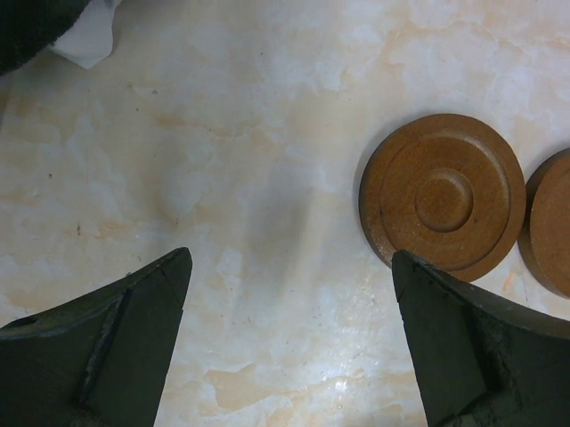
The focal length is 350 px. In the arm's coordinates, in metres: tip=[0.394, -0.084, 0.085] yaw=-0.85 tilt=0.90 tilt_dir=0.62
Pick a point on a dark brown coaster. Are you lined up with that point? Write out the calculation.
Dark brown coaster: pixel (442, 197)
Spot straight below the gripper: (279, 248)
Error right in the picture: about 0.104 m
Error up in the picture: about 0.031 m
Picture right, in the arm's axes = (cos(yaw), sin(yaw)) = (cos(-0.85), sin(-0.85)) = (0.660, -0.751)
Picture up, in the arm's axes = (-sin(yaw), cos(yaw)) = (0.751, 0.660)
Move = error right * picture right + error up * picture up = 0.104 * (0.660, -0.751) + 0.031 * (0.751, 0.660) = (0.092, -0.058) m
Goal = tip + move = (0.394, -0.084) + (0.092, -0.058) = (0.486, -0.142) m
Distance to move = sqrt(0.092^2 + (-0.058)^2) = 0.109 m
Lined up (within 0.02 m)? 0.109 >= 0.02, so no
